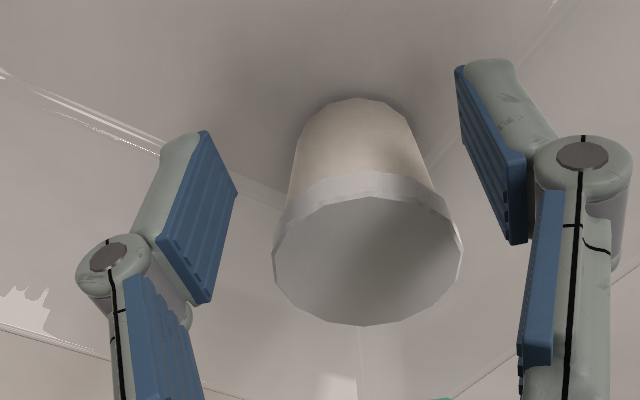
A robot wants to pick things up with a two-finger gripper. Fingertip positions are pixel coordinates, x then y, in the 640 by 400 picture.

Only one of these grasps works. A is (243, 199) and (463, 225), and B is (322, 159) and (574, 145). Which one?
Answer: A

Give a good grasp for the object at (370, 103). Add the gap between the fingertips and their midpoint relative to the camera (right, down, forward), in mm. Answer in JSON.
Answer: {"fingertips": [[246, 209], [478, 188]], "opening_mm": 75, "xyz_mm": [13, 0, 162]}

